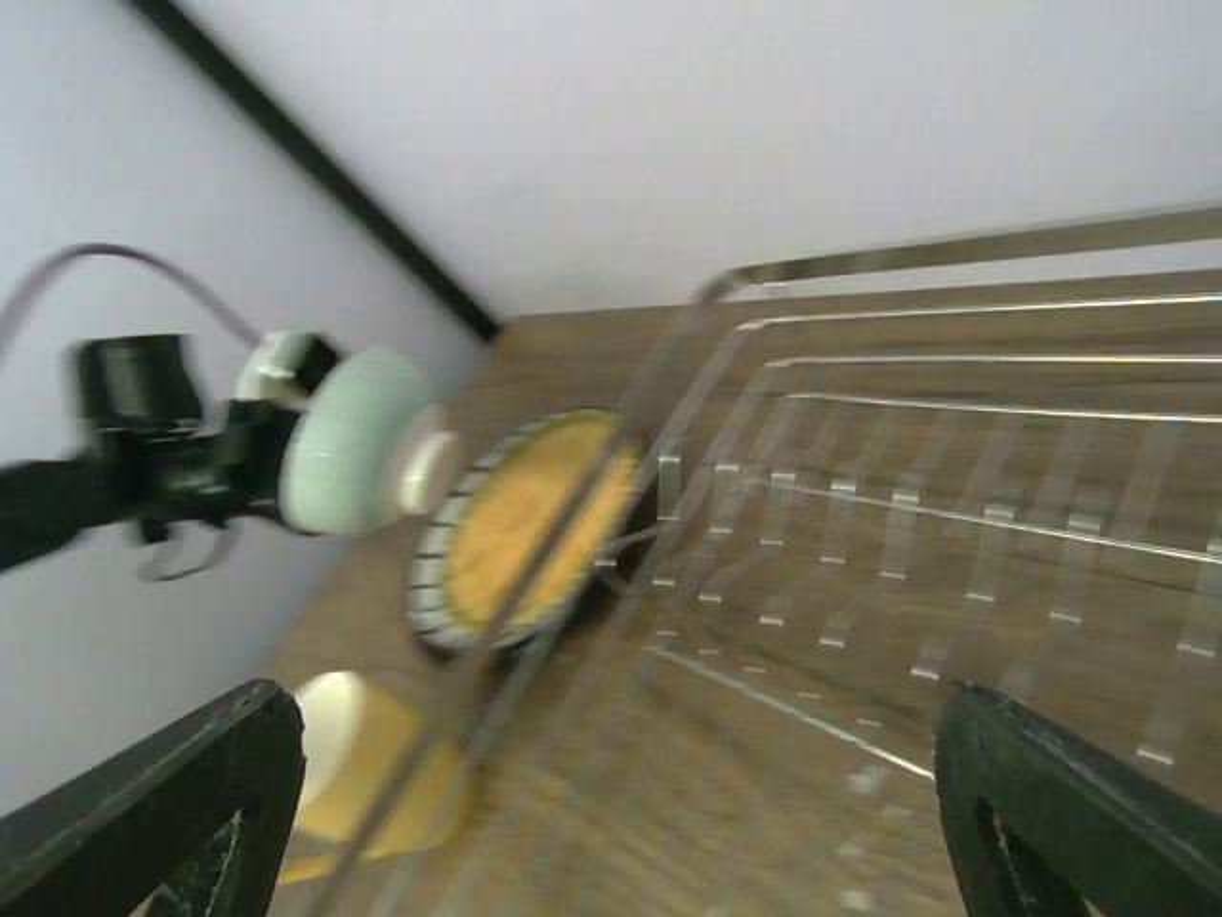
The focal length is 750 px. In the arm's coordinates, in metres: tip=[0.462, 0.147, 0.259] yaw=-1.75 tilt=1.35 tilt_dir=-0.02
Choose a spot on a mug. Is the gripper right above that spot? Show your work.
Mug: pixel (358, 730)
Spot straight below the gripper: below the image
Error right in the image: about -0.270 m
Error up in the image: about 0.149 m
Image right, in the arm's axes = (cos(yaw), sin(yaw)) = (cos(-1.75), sin(-1.75)) = (-0.178, -0.984)
Image up, in the arm's axes = (-sin(yaw), cos(yaw)) = (0.984, -0.178)
Move = error right * image right + error up * image up = -0.270 * (-0.178, -0.984) + 0.149 * (0.984, -0.178) = (0.195, 0.239) m
Target = tip + move = (0.462, 0.147) + (0.195, 0.239) = (0.657, 0.386) m
Distance to move = sqrt(0.195^2 + 0.239^2) = 0.308 m
Lined up (within 0.02 m)? 0.308 >= 0.02, so no
